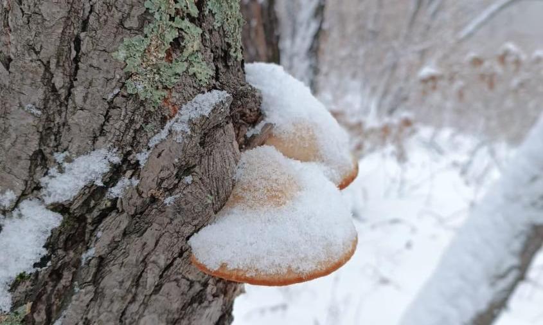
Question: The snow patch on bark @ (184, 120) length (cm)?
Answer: The longest measurement of the snow patch on bark @ (184, 120) is around 6.5 cm.

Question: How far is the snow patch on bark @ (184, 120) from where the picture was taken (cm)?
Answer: In this image, the depth of the snow patch on bark @ (184, 120) is roughly 24.0 cm.

